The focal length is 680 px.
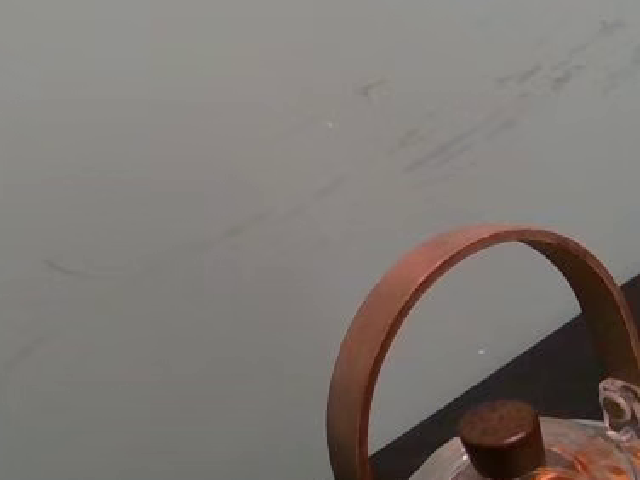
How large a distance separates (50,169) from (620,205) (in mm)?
396

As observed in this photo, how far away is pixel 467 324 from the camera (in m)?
0.482

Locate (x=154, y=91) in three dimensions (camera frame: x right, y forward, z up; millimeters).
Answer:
(-96, 382, 86)

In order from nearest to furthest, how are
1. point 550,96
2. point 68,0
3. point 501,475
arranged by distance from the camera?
point 501,475, point 68,0, point 550,96

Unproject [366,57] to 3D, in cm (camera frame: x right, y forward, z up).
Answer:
(2.8, 42.1, 11.4)

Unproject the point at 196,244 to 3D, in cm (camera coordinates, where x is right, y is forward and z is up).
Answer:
(-7.5, 40.7, -0.3)

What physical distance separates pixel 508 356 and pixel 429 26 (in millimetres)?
239

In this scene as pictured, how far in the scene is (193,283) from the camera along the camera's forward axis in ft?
1.348

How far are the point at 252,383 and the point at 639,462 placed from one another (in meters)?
0.267

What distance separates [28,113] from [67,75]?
0.030 m

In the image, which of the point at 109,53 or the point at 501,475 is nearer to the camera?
the point at 501,475

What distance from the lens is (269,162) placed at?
413 mm

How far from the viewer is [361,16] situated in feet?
1.361

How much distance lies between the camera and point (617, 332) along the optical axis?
231 mm

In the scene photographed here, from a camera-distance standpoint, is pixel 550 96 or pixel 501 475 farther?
pixel 550 96

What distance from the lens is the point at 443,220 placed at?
1.518ft

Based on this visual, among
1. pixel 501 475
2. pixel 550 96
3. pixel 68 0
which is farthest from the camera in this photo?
pixel 550 96

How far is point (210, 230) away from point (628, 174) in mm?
310

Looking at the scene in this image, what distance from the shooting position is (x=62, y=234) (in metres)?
0.380

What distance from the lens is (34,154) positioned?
0.367 metres

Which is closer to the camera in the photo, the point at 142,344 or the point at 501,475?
the point at 501,475

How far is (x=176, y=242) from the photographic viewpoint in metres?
0.402

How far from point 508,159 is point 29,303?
32.3 cm
